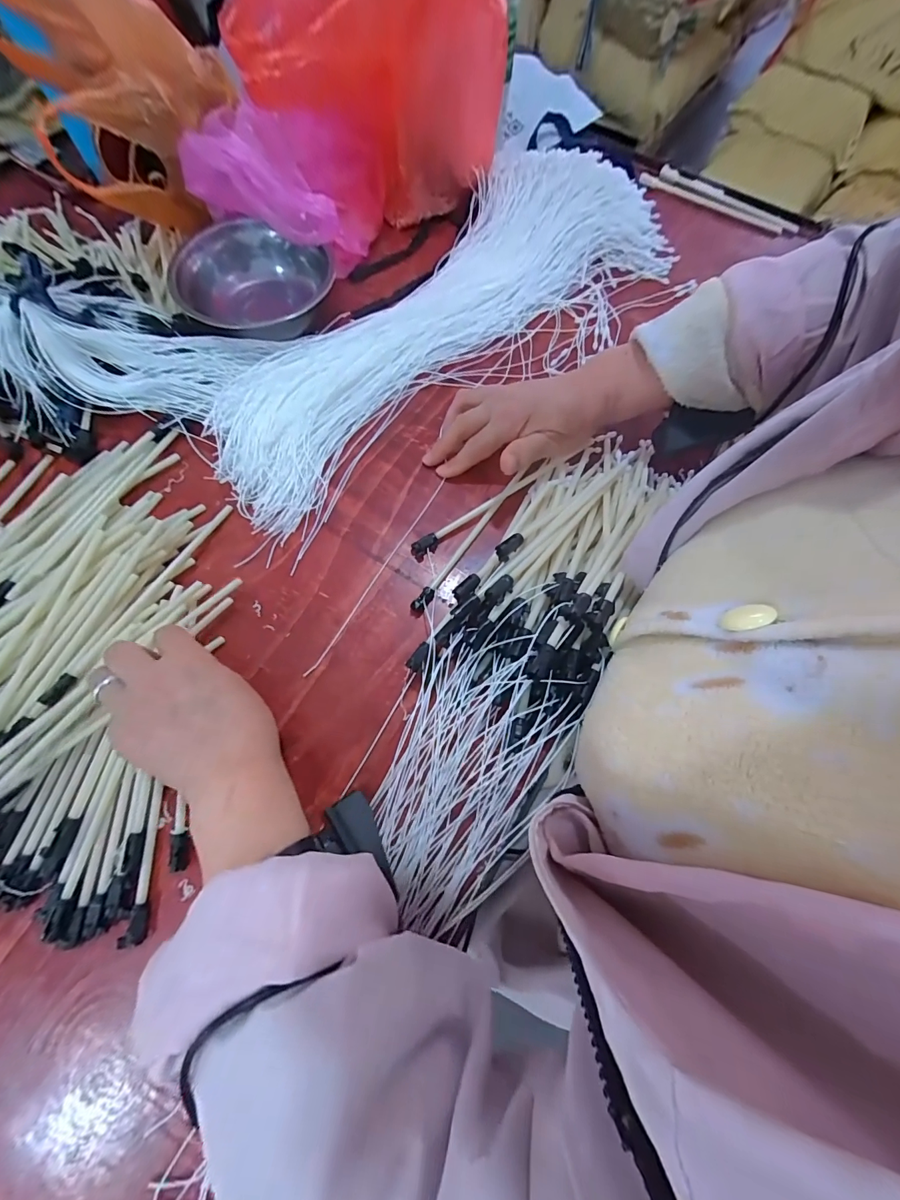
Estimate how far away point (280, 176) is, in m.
0.386
